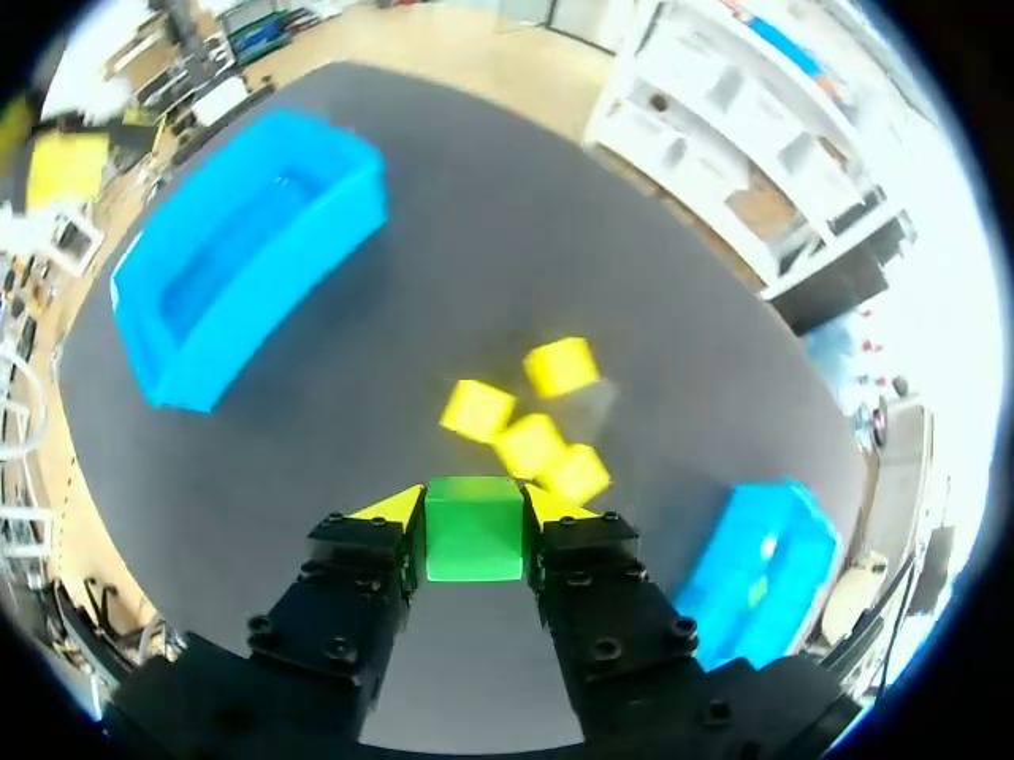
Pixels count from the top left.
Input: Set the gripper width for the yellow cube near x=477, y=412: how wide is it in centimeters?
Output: 3.5
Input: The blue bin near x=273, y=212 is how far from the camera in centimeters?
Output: 24.6
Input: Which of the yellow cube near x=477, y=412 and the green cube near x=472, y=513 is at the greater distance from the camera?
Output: yellow cube
